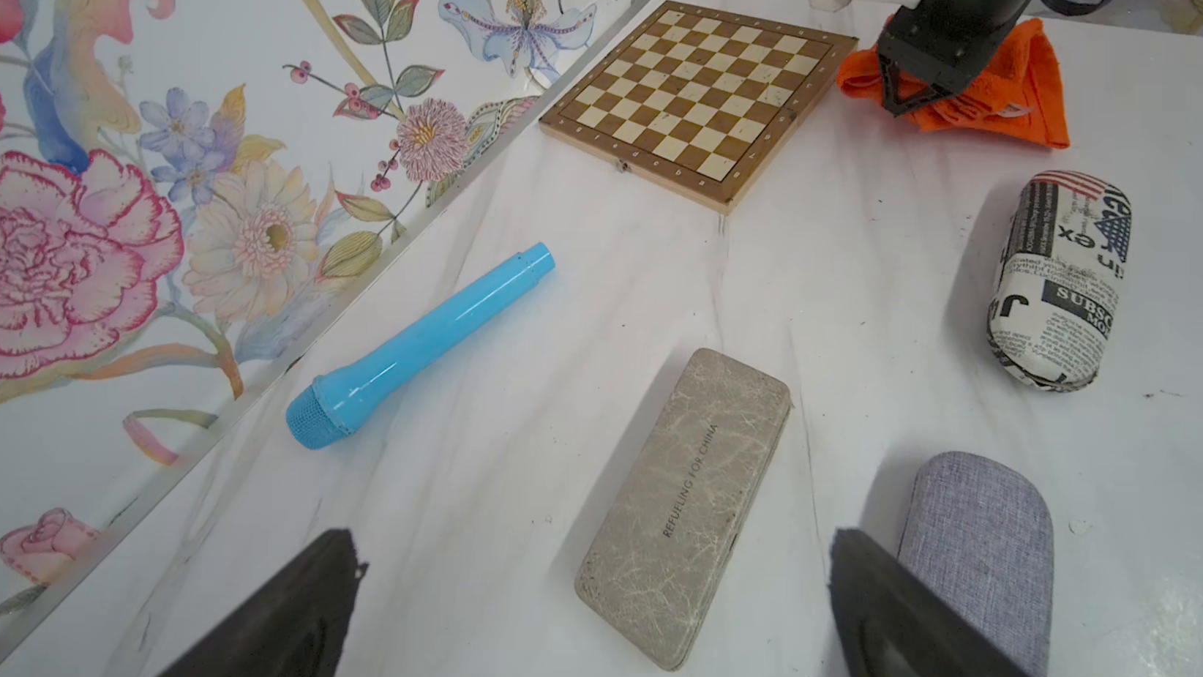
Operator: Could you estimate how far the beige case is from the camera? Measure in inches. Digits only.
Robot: 10.6
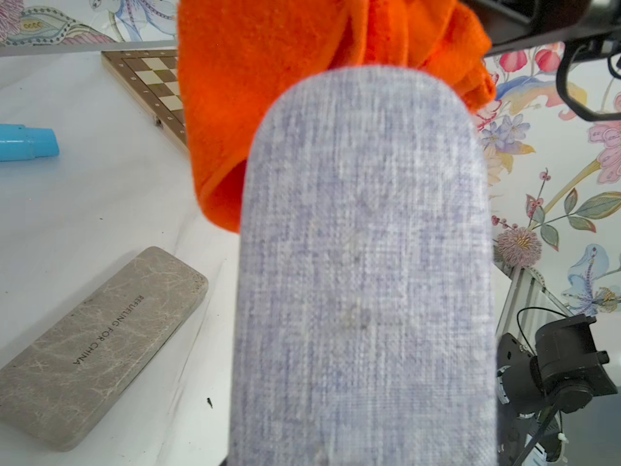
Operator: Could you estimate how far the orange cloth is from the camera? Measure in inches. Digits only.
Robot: 4.6
